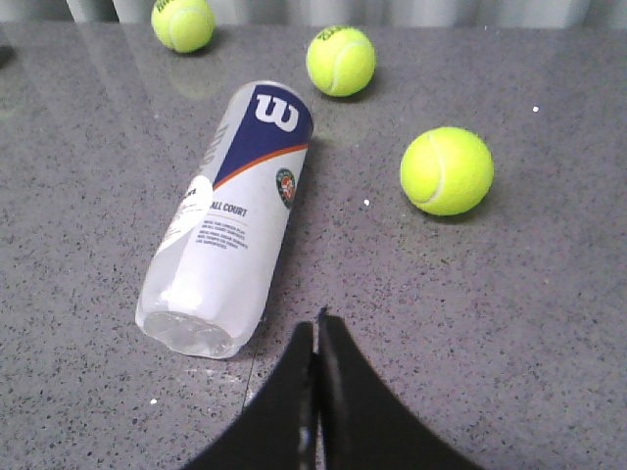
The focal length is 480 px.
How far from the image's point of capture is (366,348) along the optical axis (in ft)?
1.006

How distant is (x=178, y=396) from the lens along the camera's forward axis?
29.3 cm

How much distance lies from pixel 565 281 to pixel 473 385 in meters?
0.106

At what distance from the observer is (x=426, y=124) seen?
457 millimetres

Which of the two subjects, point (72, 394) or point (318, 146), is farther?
point (318, 146)

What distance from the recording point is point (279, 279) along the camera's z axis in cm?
34.6

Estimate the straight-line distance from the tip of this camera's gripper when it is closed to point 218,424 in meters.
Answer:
0.193

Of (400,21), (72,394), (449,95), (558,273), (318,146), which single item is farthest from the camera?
(400,21)

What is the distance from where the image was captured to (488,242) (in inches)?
14.12

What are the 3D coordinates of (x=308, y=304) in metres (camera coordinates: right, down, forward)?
(-0.002, 0.055, 0.331)

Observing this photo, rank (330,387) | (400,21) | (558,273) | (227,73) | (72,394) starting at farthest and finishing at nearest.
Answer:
1. (400,21)
2. (227,73)
3. (558,273)
4. (72,394)
5. (330,387)

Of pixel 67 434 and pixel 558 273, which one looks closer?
pixel 67 434

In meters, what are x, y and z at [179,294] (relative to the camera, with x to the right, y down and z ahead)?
(-0.071, 0.039, 0.264)

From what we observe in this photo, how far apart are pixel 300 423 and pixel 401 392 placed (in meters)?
0.232

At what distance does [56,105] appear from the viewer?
50.7 centimetres

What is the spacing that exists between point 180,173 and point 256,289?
0.183 metres

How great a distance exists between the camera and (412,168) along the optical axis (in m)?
0.352

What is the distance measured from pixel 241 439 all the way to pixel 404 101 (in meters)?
0.455

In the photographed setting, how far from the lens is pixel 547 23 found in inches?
22.62

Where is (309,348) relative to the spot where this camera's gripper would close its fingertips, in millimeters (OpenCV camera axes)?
(-3, -7, -19)

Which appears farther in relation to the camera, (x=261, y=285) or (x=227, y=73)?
(x=227, y=73)

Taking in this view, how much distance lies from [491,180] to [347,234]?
112 mm

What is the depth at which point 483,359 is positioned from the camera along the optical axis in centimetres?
29.8

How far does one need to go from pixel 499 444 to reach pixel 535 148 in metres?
0.263

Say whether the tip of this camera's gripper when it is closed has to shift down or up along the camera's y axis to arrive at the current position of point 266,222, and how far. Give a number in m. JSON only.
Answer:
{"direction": "up", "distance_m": 0.033}

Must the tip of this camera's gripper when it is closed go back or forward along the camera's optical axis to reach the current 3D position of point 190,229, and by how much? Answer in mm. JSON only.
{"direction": "forward", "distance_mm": 173}

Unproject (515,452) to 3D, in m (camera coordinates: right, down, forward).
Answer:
(0.111, 0.124, 0.262)
